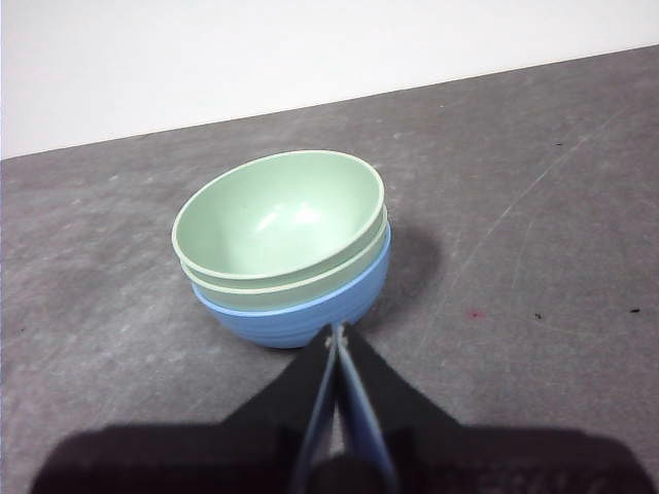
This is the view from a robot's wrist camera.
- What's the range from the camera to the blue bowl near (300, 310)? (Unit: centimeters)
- approximately 25.4 cm
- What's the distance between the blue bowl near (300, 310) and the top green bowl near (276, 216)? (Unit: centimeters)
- approximately 12.0 cm
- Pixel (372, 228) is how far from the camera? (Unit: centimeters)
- approximately 26.1 cm
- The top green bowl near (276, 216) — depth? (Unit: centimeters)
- approximately 35.6 cm
